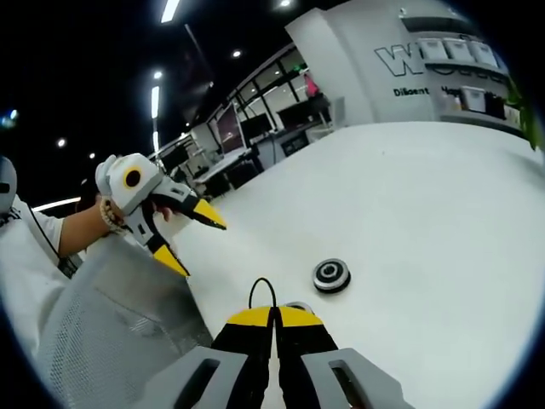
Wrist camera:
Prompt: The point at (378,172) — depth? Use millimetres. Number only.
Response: 359

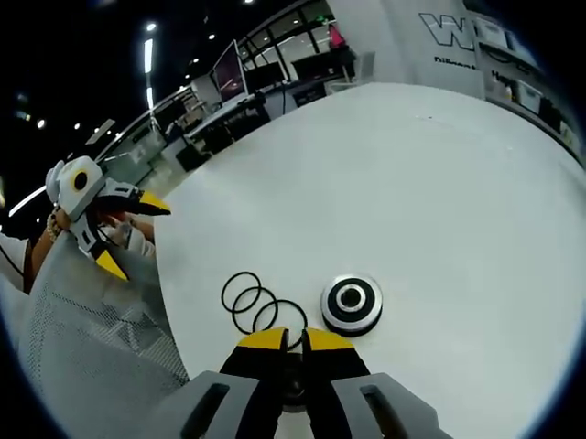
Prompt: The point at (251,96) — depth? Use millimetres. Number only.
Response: 520

